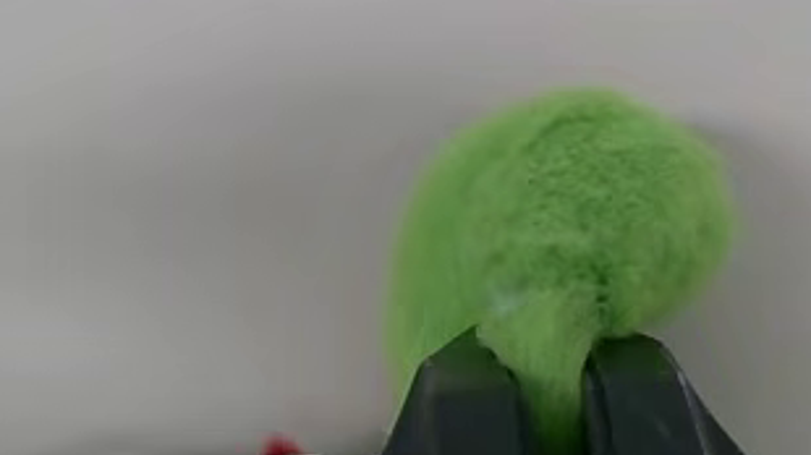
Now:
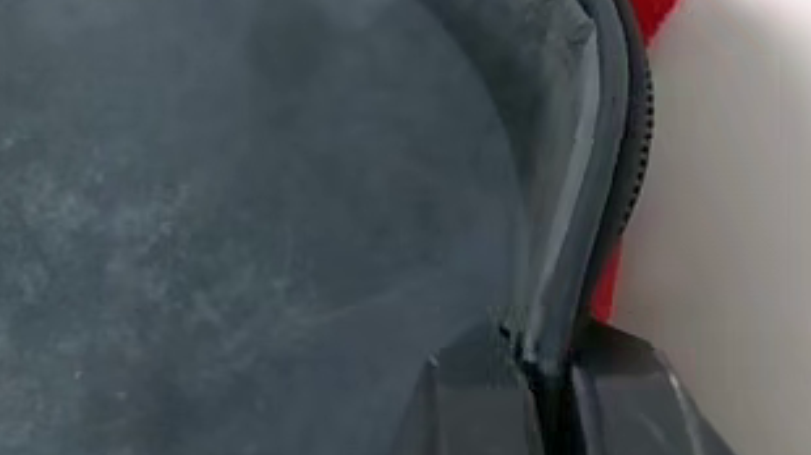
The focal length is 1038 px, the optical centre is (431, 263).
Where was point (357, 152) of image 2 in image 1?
out of view
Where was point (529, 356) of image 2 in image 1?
on the gripper
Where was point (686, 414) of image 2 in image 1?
on the gripper
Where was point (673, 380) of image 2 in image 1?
on the gripper
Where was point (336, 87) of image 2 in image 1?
out of view
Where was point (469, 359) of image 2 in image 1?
on the gripper
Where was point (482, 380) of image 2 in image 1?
on the gripper
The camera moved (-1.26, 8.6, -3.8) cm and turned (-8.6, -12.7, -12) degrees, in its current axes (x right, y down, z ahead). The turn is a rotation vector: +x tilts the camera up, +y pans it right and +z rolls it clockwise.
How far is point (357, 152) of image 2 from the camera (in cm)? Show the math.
Match in image 1: out of view, so can't triangulate
Depth: about 12.1 cm
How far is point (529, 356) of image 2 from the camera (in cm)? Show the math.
Match in image 1: it moves with the camera, so can't triangulate
Depth: about 8.1 cm
